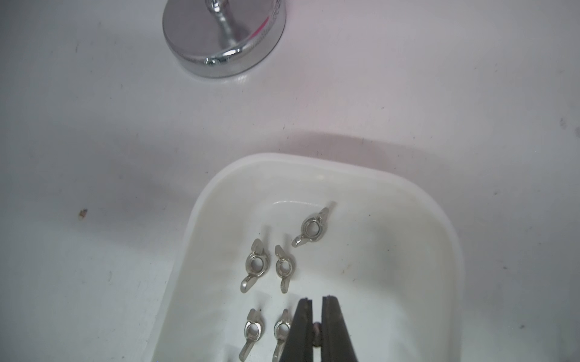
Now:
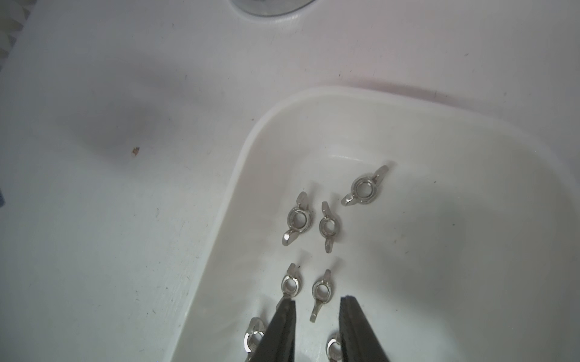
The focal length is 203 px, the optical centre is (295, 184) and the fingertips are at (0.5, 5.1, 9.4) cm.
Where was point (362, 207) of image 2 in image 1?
[312, 244]
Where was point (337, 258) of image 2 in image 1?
[294, 295]
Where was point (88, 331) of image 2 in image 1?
out of view
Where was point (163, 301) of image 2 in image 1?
out of view
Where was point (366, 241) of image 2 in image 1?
[319, 274]
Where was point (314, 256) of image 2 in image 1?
[273, 296]
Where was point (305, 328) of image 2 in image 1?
out of view
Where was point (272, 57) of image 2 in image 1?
[222, 114]
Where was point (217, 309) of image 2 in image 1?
out of view
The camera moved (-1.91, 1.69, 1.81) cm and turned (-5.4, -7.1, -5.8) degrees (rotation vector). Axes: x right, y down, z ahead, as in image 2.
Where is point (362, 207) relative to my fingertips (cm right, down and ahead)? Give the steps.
Match in image 1: (312, 244)
Lens distortion: small
Corrected for the turn = (312, 244) rotated by (5.4, 7.1, 5.8) degrees = (332, 227)
Parallax in x = 332 - 362 = -30 px
Pixels from centre = 332 - 295 = 37 px
Depth = (focal length * move right - pixels from centre * move ahead) / parallax = (203 * (-1.91) - 37 * 1.81) / (-30) = (-387.73 - 66.97) / (-30) = -454.7 / (-30) = 15.2 cm
Right of the camera: about 5.1 cm
Down from the camera: about 1.5 cm
From the fingertips = (right, down, depth) - fingertips = (5.1, 1.5, 15.2) - (0.5, 5.1, 9.4) = (4.6, -3.6, 5.8) cm
If I closed now, would that point be between the fingertips? no
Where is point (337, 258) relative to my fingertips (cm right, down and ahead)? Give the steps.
Match in image 1: (294, 295)
Lens distortion: small
Corrected for the turn = (294, 295) rotated by (5.4, 7.1, 5.8) degrees = (309, 272)
Parallax in x = 309 - 337 = -28 px
Pixels from centre = 309 - 295 = 14 px
Depth = (focal length * move right - pixels from centre * move ahead) / parallax = (203 * (-1.91) - 14 * 1.81) / (-28) = (-387.73 - 25.34) / (-28) = -413.07 / (-28) = 14.8 cm
Right of the camera: about 3.1 cm
Down from the camera: about 5.0 cm
From the fingertips = (right, down, depth) - fingertips = (3.1, 5.0, 14.8) - (0.5, 5.1, 9.4) = (2.6, -0.1, 5.4) cm
If I closed now, would that point be between the fingertips? no
